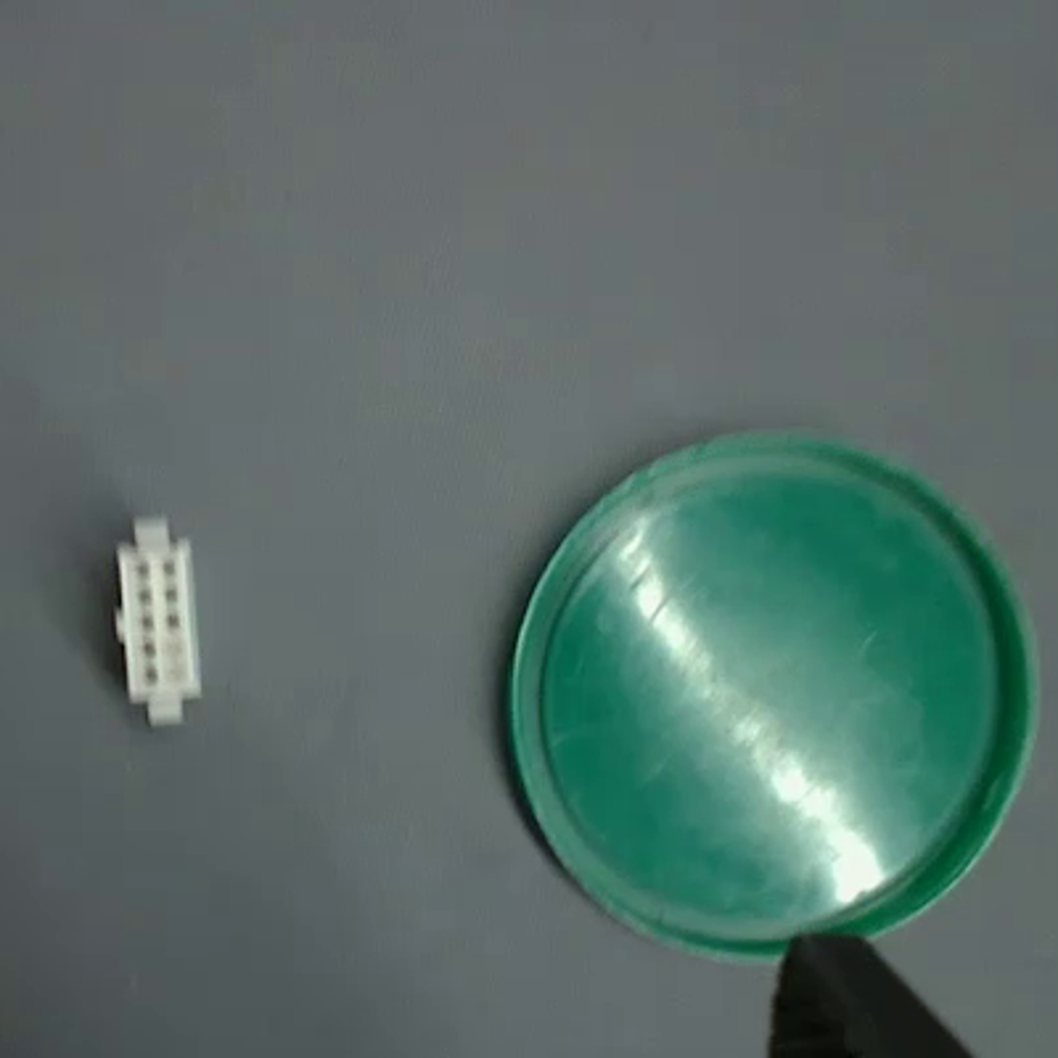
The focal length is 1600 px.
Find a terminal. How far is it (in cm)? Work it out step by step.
Location: (162, 614)
Edges: (147, 519), (164, 727)
Span in pixels = sqrt((164 - 147)^2 + (727 - 519)^2) = 209 px
True span ≈ 3.3 cm
Depth = focal length * true span / span in pixels = 1600 * 3.3 / 209 = 25.3 cm
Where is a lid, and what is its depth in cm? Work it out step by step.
Location: (771, 694)
Edges: (513, 757), (1028, 628)
Span in pixels = sqrt((1028 - 513)^2 + (757 - 628)^2) = 531 px
True span ≈ 8.8 cm
Depth = focal length * true span / span in pixels = 1600 * 8.8 / 531 = 26.5 cm
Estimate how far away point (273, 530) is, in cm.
26.5
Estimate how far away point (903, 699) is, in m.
0.269
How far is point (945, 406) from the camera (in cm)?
27.0
